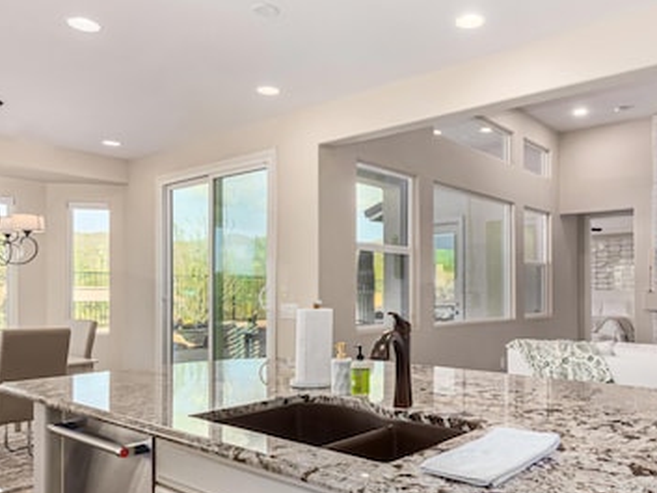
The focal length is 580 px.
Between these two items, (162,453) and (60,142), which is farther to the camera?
(60,142)

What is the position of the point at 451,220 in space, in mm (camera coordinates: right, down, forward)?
(1344, -276, 6178)

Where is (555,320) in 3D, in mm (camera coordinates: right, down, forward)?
(3112, 1016, 7526)

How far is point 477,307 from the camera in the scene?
638 cm

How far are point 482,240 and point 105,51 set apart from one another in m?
4.27

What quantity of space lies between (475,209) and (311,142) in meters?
2.47

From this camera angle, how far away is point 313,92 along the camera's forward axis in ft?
15.0

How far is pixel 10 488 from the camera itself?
3.89 meters

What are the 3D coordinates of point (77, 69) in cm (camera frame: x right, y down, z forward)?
(-163, -116, 425)

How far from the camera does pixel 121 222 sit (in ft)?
22.9

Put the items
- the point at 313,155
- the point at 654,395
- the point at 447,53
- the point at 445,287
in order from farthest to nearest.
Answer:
the point at 445,287
the point at 313,155
the point at 447,53
the point at 654,395

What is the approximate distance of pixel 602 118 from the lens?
23.8 feet

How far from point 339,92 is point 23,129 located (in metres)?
3.06

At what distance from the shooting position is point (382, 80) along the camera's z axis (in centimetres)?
425

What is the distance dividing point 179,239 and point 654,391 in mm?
5280

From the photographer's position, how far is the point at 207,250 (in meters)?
5.98

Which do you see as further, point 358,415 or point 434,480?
point 358,415

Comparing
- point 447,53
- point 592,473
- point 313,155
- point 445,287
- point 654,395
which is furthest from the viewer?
point 445,287

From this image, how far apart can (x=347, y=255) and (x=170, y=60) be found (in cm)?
192

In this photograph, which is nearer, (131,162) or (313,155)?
(313,155)

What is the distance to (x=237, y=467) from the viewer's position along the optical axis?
1482mm

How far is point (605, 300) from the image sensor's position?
996 cm

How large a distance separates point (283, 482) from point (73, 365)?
3.77 metres
